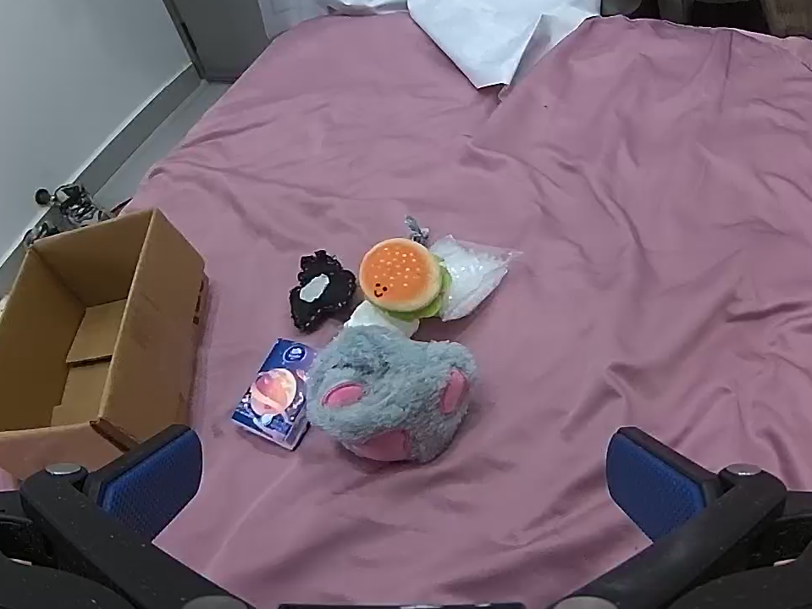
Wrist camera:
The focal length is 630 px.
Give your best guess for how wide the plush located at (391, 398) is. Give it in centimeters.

about 9.8 cm

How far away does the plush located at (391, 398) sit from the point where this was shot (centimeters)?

about 35.0 cm

